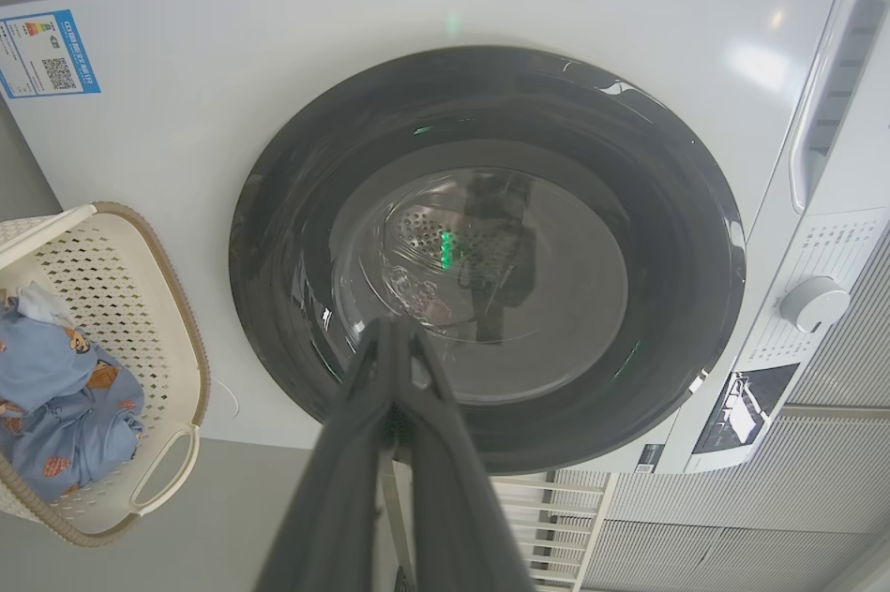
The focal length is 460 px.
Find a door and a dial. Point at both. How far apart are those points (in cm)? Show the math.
Door: pixel (276, 275), depth ≈ 43.0 cm
Dial: pixel (813, 303), depth ≈ 39.9 cm
Gap across the image ≈ 48.1 cm
Depth gap = 43.0 - 39.9 = 3.1 cm
Straight-line distance = √(gap across the image² + depth gap²) = √(48.1² + 3.1²) = 48.2 cm
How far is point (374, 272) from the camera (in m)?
0.497
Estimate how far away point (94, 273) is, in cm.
45.7
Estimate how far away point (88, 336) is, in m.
0.496
